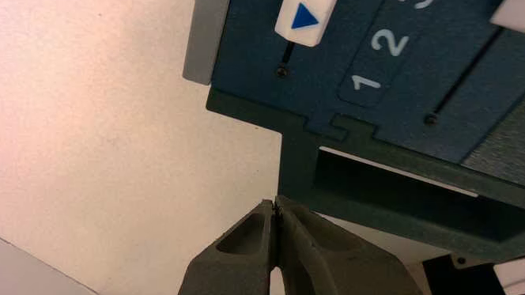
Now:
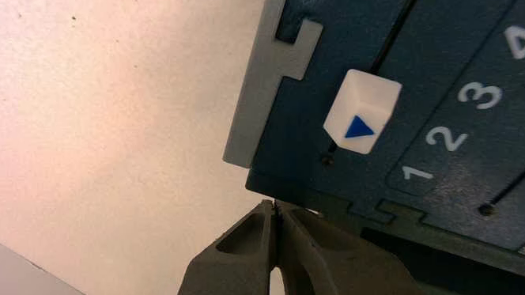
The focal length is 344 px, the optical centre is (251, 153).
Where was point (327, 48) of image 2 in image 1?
out of view
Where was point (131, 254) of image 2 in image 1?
[103, 222]
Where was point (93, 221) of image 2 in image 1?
[62, 187]
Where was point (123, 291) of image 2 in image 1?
[97, 264]
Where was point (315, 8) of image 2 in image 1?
out of view
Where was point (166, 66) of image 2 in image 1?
[130, 13]
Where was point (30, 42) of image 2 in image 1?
out of view
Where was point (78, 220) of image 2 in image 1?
[47, 187]
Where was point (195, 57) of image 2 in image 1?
[159, 2]
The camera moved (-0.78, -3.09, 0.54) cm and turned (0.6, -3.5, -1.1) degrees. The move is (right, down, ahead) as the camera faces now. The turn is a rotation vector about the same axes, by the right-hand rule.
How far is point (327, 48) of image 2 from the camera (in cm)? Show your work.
Match in image 1: out of view, so can't triangulate
Depth by eye ~ 9.2 cm
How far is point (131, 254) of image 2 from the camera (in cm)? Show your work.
Match in image 1: (103, 222)
Lens distortion: small
Without the rotation = (103, 222) rotated by (-0.6, 3.5, 1.1) degrees = (126, 221)
Disparity in y = 221 - 254 = -33 px
Pixels from centre = 221 - 153 = 68 px
Depth = (focal length * move down - pixels from centre * move ahead) / disparity = (344 * (-3.09) - 68 * 0.54) / (-33) = (-1062.96 - 36.72) / (-33) = -1099.68 / (-33) = 33.3 cm
